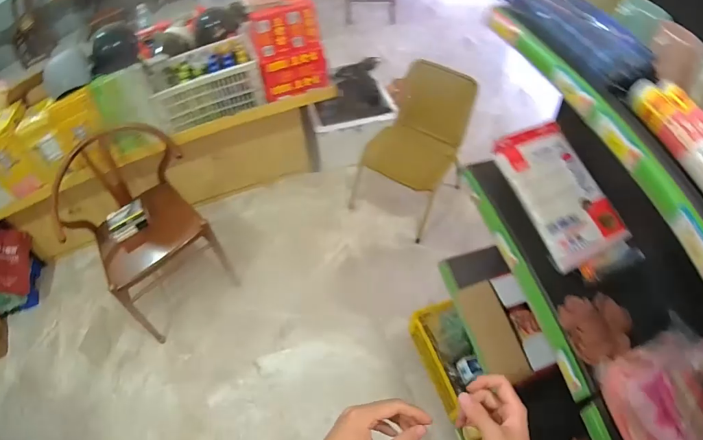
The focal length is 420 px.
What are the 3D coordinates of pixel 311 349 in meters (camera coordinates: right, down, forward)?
(-0.161, 0.509, 1.611)

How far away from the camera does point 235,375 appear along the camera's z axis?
5.293 feet

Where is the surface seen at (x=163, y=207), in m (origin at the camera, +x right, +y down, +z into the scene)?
(-0.789, -0.063, 1.654)

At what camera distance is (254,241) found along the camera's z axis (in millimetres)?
1876

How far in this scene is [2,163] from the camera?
1316mm

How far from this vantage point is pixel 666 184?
1.297 feet

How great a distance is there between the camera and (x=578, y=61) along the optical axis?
499 mm

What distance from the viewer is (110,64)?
1340 mm

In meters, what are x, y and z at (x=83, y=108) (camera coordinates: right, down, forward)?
(-1.043, -0.456, 1.374)

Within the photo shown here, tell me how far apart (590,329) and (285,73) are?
143.0 centimetres

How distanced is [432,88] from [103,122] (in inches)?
53.20

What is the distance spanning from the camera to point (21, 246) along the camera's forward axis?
163.8 centimetres

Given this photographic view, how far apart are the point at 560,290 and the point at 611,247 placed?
156 millimetres

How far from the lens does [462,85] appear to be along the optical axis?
171.5cm

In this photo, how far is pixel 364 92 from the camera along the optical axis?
2.236m

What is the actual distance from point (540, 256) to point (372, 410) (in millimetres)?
562

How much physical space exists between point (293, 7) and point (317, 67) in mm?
272

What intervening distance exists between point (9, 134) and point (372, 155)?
1.561m
